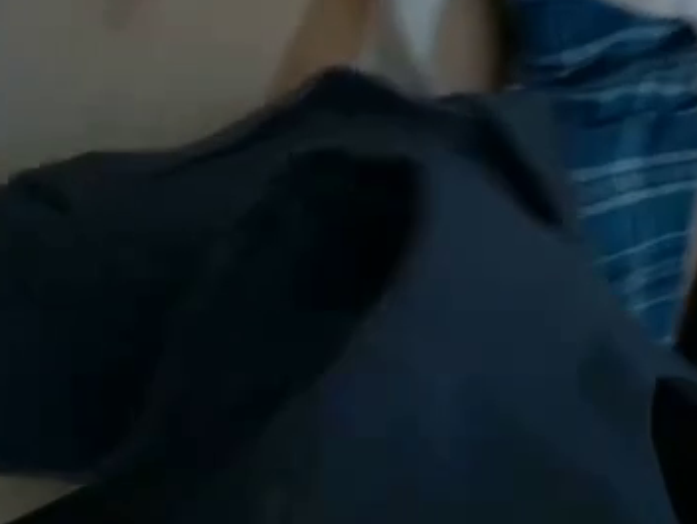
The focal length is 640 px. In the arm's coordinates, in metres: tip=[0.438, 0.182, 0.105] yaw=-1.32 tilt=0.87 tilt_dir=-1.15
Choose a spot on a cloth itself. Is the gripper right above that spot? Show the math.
Cloth itself: at (613, 62)
Where the gripper would land: (155, 294)
Error right in the picture: about 0.222 m
Error up in the picture: about 0.079 m
Picture right, in the arm's axes = (cos(yaw), sin(yaw)) = (cos(-1.32), sin(-1.32)) = (0.248, -0.969)
Picture up, in the arm's axes = (-sin(yaw), cos(yaw)) = (0.969, 0.248)
Move = error right * picture right + error up * picture up = 0.222 * (0.248, -0.969) + 0.079 * (0.969, 0.248) = (0.132, -0.196) m
Target = tip + move = (0.438, 0.182) + (0.132, -0.196) = (0.570, -0.014) m
Length of the move = sqrt(0.132^2 + (-0.196)^2) = 0.236 m
Lined up (within 0.02 m)? 0.236 >= 0.02, so no
